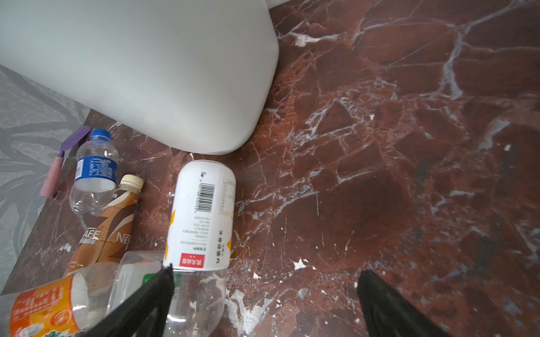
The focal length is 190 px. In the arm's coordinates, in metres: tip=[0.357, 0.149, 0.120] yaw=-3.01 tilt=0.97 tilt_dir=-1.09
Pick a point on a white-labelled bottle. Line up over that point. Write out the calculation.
White-labelled bottle: pixel (90, 194)
Going straight down, the gripper lands at: (311, 269)
Gap right in the picture ≈ -0.369 m
Gap up in the picture ≈ 0.109 m
Picture right, in the arm's axes = (cos(yaw), sin(yaw)) = (cos(-3.01), sin(-3.01)) = (-0.991, -0.131)
Picture up, in the arm's axes = (-sin(yaw), cos(yaw)) = (0.131, -0.991)
Move = gap right * picture right + gap up * picture up = -0.369 * (-0.991, -0.131) + 0.109 * (0.131, -0.991) = (0.380, -0.060) m
New position = tip + move = (0.357, 0.149) + (0.380, -0.060) = (0.737, 0.089) m
Length of the move = sqrt(0.380^2 + (-0.060)^2) = 0.385 m
Lined up already (within 0.02 m)? 0.385 >= 0.02, so no
